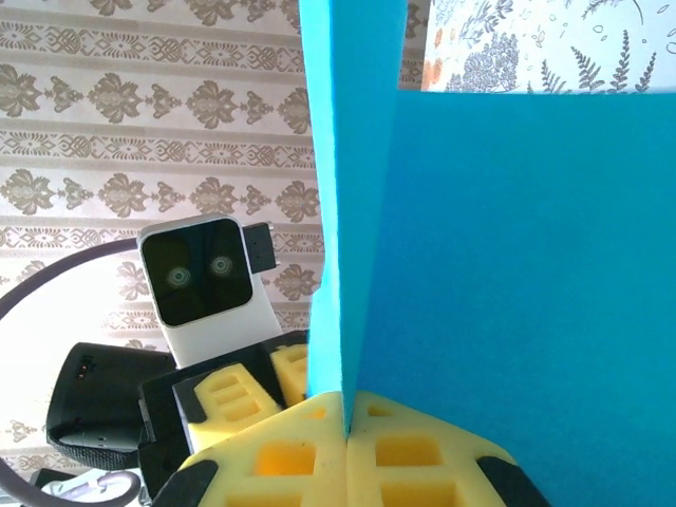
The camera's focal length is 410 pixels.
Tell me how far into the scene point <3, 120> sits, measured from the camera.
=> Approx. 58.2 cm.
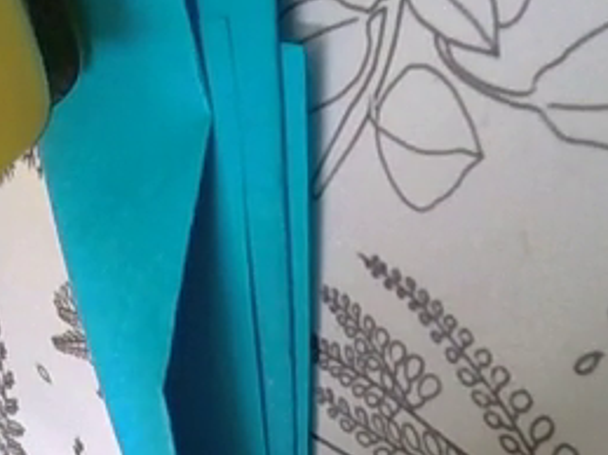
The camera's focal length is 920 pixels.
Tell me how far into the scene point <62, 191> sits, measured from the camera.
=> Approx. 9.2 cm.
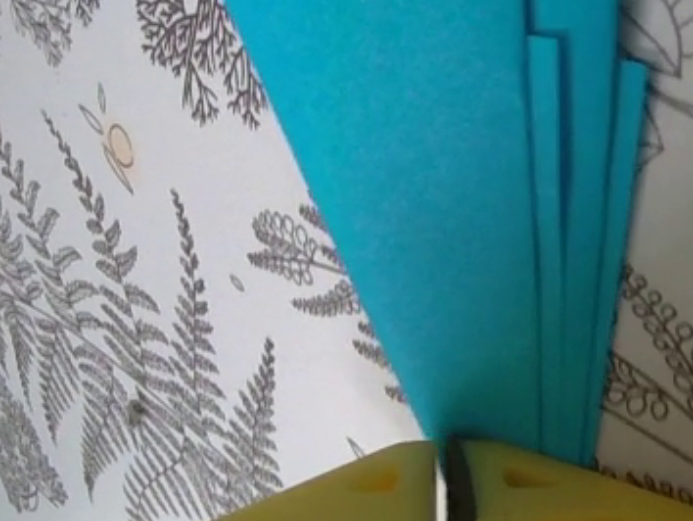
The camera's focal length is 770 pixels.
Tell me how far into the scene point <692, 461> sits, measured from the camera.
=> Approx. 7.1 cm.
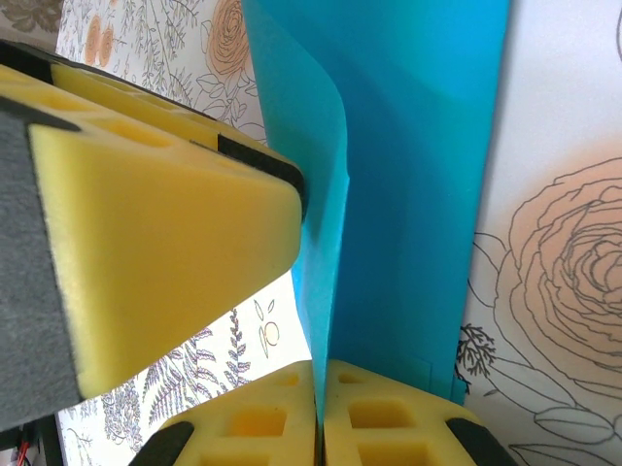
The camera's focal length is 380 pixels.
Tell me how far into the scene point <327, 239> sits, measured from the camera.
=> Approx. 8.0 cm.
